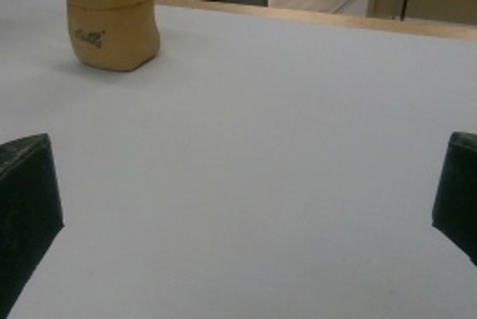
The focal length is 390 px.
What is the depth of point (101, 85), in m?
0.346
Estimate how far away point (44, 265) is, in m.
0.192
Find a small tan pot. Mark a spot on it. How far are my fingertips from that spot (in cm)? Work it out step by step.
Where the fingertips would meet: at (250, 181), depth ≈ 11.2 cm
Small tan pot: at (114, 36), depth ≈ 34.5 cm
Forward = object depth − fingertip depth = 34.5 − 11.2 = 23.3 cm
Right of the fingertips ≈ -10.1 cm
Down from the fingertips ≈ -11.4 cm
Straight-line distance = √(forward² + right² + down²) = √(23.3² + (-10.1)² + (-11.4)²) = 27.8 cm
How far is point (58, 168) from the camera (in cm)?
25.5
